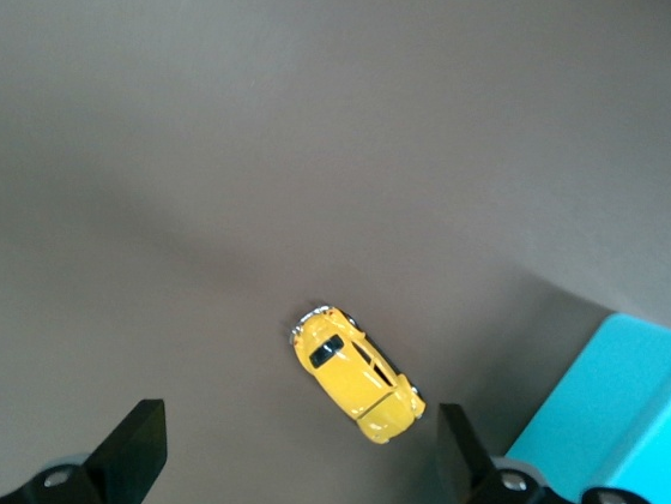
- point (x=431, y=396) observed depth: 34.7 cm
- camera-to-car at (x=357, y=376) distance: 31.0 cm
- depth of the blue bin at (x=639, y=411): 23.8 cm
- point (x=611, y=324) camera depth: 30.5 cm
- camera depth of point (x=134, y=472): 12.8 cm
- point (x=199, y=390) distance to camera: 34.8 cm
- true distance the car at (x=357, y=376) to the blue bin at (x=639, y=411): 15.9 cm
